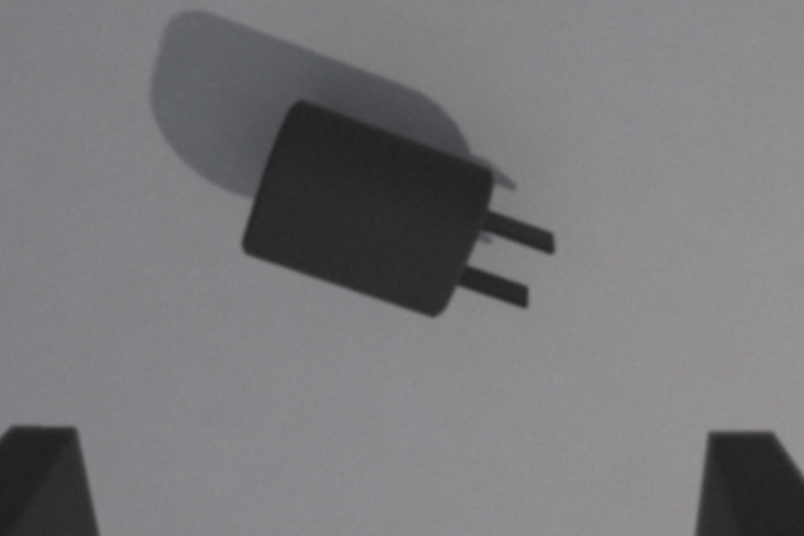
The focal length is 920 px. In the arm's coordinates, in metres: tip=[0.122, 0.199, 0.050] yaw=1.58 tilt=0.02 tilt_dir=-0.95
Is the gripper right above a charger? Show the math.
Charger: at (380, 214)
Spot straight below the gripper: (438, 238)
Gap right in the picture ≈ -0.010 m
Gap up in the picture ≈ 0.004 m
Picture right, in the arm's axes = (cos(yaw), sin(yaw)) = (cos(1.58), sin(1.58)) = (-0.009, 1.000)
Picture up, in the arm's axes = (-sin(yaw), cos(yaw)) = (-1.000, -0.009)
Move = gap right × picture right + gap up × picture up = -0.010 × (-0.009, 1.000) + 0.004 × (-1.000, -0.009) = (-0.004, -0.010) m
New position = tip + move = (0.122, 0.199) + (-0.004, -0.010) = (0.118, 0.189) m
Distance to move = √((-0.004)² + (-0.010)²) = 0.011 m
Lined up (within 0.02 m)? 0.011 < 0.02, so yes
